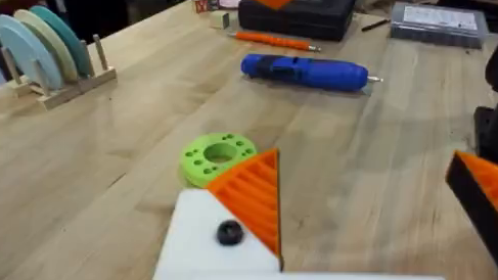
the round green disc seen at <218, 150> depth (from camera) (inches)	17.8
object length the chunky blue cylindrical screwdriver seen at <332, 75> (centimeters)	24.1
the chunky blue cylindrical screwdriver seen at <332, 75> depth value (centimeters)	57.8
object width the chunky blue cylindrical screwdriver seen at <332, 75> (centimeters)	4.2
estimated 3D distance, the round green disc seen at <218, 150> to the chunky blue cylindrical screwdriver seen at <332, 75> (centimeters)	23.2
